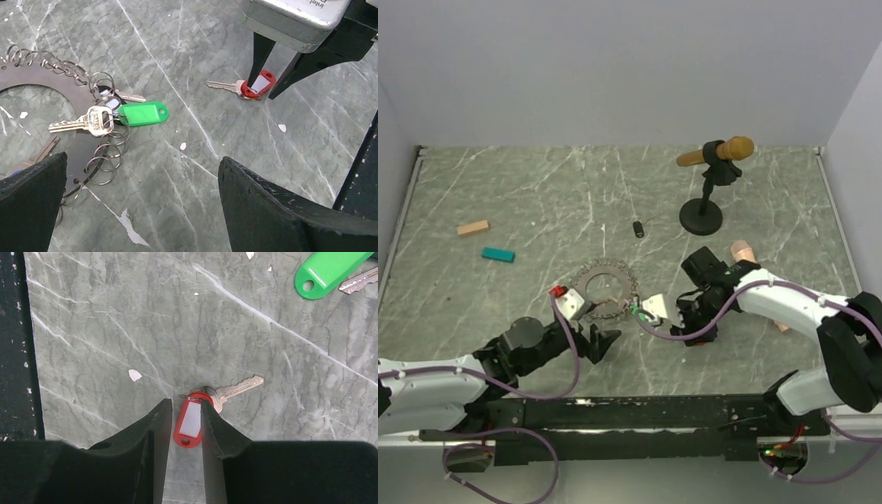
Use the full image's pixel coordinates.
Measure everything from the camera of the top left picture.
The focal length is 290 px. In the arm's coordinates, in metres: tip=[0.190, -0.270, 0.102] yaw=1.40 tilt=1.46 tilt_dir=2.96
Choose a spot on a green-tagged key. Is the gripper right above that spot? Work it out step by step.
Green-tagged key: pixel (140, 113)
Going straight down, the gripper lands at: (126, 212)
Error right in the image ≈ 0.006 m
Error up in the image ≈ 0.086 m
Image right, in the arm's axes = (cos(yaw), sin(yaw)) = (cos(1.40), sin(1.40)) = (0.170, 0.985)
Image up, in the arm's axes = (-sin(yaw), cos(yaw)) = (-0.985, 0.170)
Move = error right * image right + error up * image up = 0.006 * (0.170, 0.985) + 0.086 * (-0.985, 0.170) = (-0.084, 0.021) m
Goal = tip + move = (0.190, -0.270) + (-0.084, 0.021) = (0.106, -0.249) m
Distance to move = sqrt((-0.084)^2 + 0.021^2) = 0.087 m
Lined up (within 0.02 m)? 0.087 >= 0.02, so no
